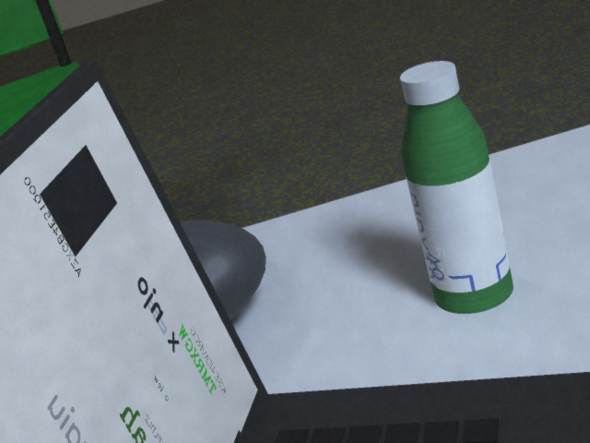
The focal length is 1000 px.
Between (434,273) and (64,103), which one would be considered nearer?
(64,103)

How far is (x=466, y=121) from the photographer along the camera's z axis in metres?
0.54

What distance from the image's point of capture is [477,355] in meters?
0.55

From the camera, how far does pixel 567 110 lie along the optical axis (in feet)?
8.23

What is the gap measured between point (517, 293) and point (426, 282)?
61 millimetres

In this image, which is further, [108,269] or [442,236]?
[442,236]

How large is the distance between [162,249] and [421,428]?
15.2 cm

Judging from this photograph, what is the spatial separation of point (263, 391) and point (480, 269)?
142 mm

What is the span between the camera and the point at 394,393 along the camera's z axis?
516 millimetres

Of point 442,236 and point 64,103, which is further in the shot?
point 442,236

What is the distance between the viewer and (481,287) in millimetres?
576

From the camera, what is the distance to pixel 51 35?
90.00 inches

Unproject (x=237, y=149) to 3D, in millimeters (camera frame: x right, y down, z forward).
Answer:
(-165, -207, 2861)

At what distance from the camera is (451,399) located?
500mm

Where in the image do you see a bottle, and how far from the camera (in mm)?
[453,193], 549 mm

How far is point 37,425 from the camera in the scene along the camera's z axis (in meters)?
0.36

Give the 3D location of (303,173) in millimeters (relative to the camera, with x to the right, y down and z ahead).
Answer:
(23, -122, 2581)

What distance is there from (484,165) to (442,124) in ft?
0.12
